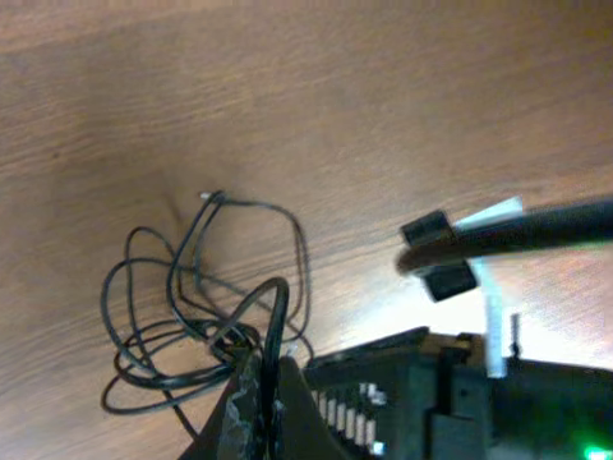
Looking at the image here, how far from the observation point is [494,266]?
17.93 inches

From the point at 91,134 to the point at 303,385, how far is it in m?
0.35

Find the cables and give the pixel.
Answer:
(208, 307)

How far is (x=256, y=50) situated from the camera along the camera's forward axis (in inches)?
15.48

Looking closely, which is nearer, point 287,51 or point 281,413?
point 281,413

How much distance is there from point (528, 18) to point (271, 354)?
53.7cm

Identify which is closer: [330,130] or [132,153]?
[132,153]

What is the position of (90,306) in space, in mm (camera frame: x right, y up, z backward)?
(-187, -66, -344)

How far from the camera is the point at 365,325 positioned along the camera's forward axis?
1.355 ft

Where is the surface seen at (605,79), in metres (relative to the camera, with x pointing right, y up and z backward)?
(0.350, 0.176, -0.507)

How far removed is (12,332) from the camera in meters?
0.33

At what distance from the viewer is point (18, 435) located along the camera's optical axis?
0.33 m

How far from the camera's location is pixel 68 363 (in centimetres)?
33.8

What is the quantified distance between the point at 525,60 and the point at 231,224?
375mm

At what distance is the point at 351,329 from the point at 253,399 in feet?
1.14

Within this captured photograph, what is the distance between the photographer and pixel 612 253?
1.639ft

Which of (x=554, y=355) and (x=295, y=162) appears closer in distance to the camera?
(x=295, y=162)

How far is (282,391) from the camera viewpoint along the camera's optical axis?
0.243 ft
